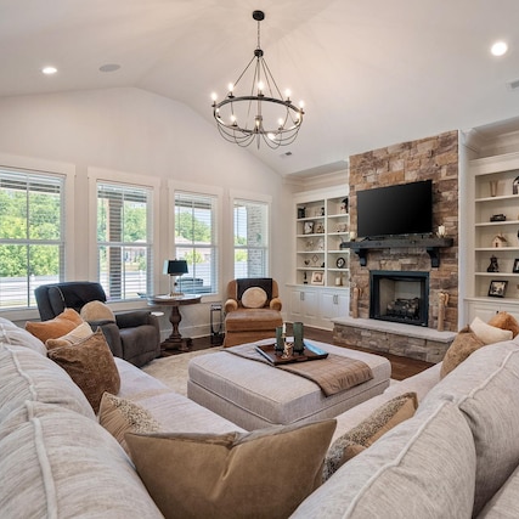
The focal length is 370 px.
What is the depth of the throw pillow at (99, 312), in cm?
387.8
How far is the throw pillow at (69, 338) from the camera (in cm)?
219.2
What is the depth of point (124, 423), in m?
1.189
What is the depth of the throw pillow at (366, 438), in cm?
107.8
